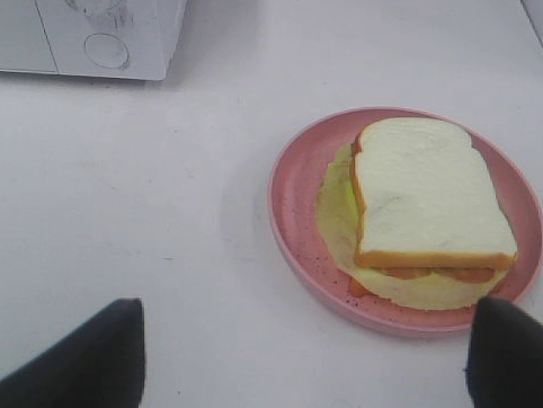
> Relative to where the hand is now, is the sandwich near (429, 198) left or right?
Right
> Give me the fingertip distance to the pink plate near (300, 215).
307 mm
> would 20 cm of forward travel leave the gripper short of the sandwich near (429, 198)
Yes
